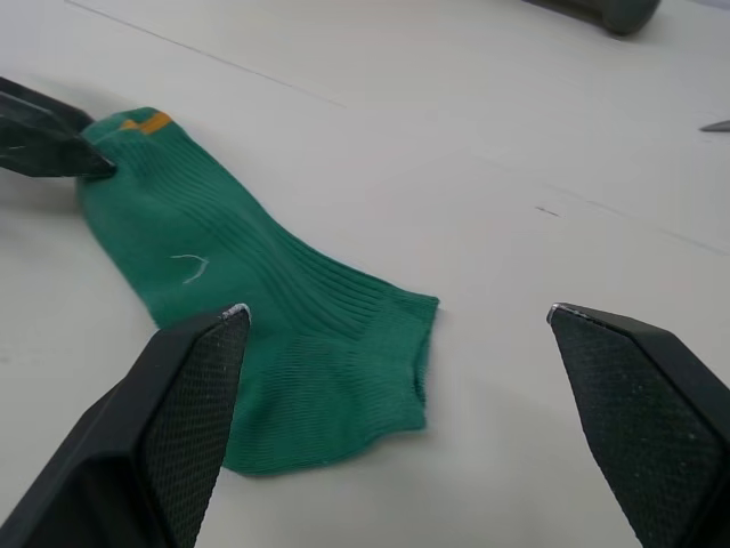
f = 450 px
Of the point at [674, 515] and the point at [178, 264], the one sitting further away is the point at [178, 264].
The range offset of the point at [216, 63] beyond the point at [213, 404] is 25.2 cm.
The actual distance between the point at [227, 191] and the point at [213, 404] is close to 15.6 cm.
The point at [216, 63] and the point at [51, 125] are 16.5 cm apart.
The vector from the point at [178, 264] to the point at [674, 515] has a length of 18.1 cm.
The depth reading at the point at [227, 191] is 21.7 cm.
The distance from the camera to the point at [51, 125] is 19.6 cm.
